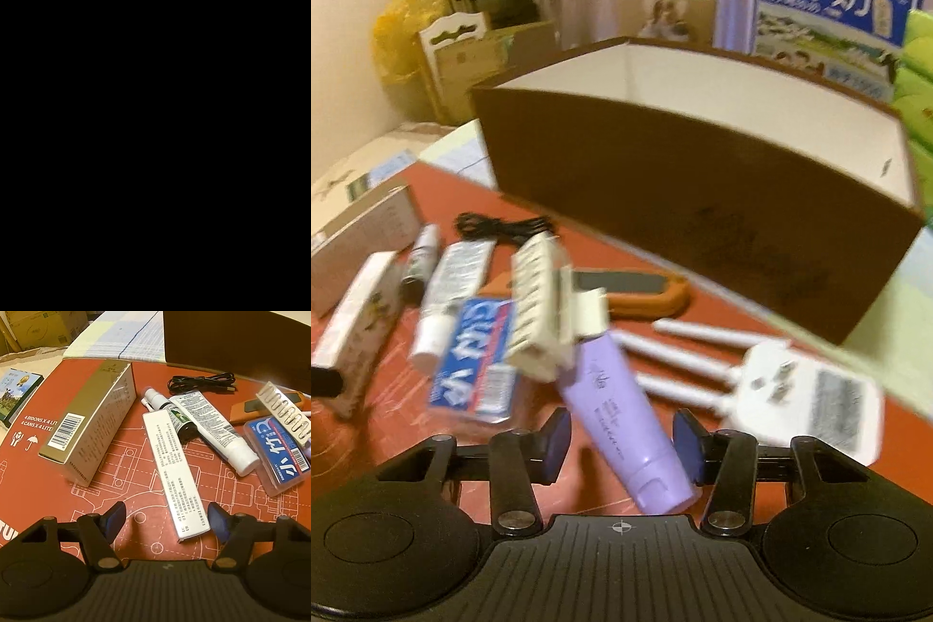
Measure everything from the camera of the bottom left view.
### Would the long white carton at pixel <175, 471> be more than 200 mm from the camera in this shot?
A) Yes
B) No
B) No

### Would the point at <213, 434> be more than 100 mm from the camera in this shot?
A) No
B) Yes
B) Yes

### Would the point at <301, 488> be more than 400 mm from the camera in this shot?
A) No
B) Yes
A) No

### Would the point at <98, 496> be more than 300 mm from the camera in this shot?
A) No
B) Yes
A) No

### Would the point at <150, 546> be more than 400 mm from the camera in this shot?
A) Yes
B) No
B) No

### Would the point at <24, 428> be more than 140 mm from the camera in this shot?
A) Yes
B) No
A) Yes

